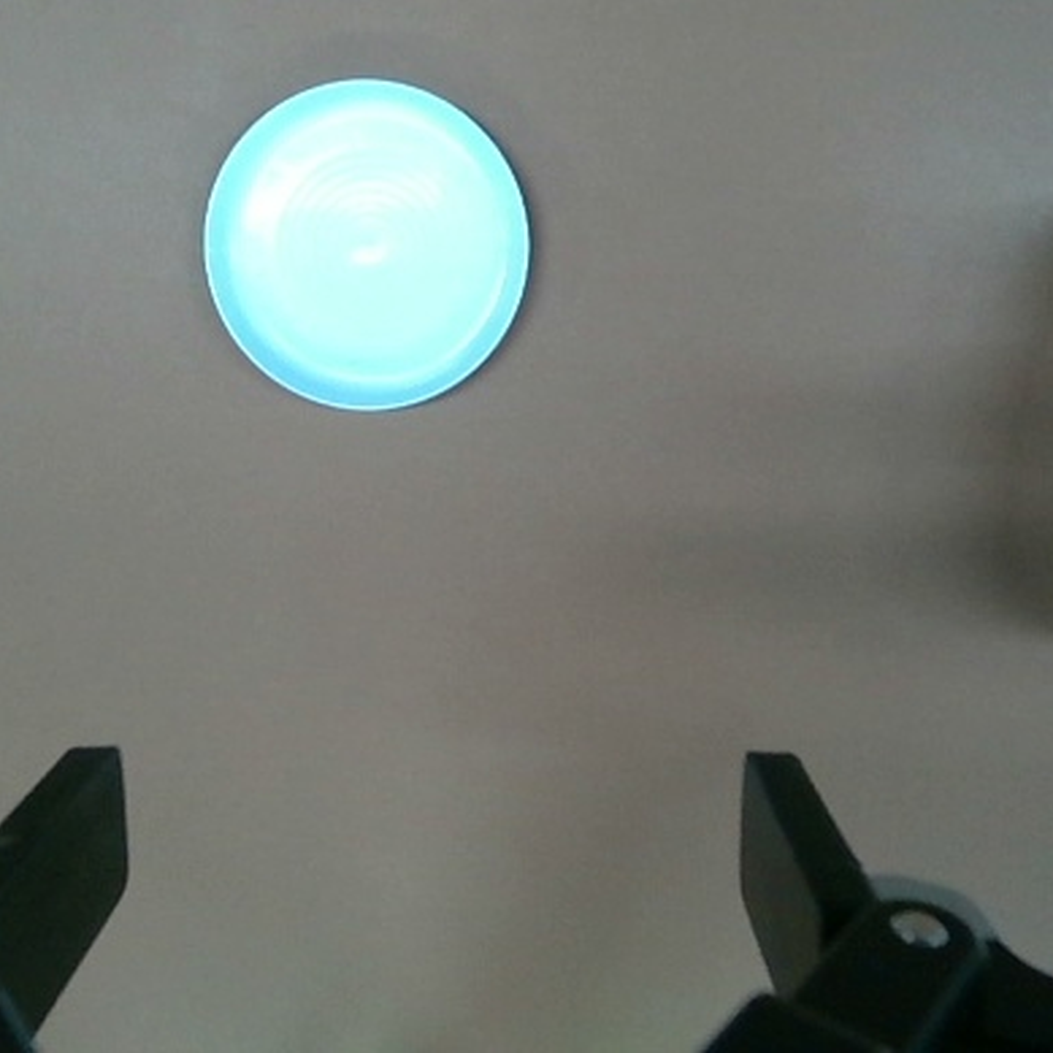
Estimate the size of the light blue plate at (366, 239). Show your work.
True size ≈ 18.3 cm
Opposite edges: (293, 97), (440, 390)
Apparent size = √((440 − 293)² + (390 − 97)²) = 328 px
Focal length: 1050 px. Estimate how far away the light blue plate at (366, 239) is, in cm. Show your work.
Distance = focal length × true size / apparent size = 1050 × 18.3 / 328 = 58.6 cm
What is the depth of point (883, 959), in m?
0.101
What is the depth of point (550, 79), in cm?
59.2
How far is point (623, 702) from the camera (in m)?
0.642
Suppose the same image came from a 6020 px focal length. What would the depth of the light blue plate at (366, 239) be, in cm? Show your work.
Distance = focal length × true size / apparent size = 6020 × 18.3 / 328 = 335.9 cm
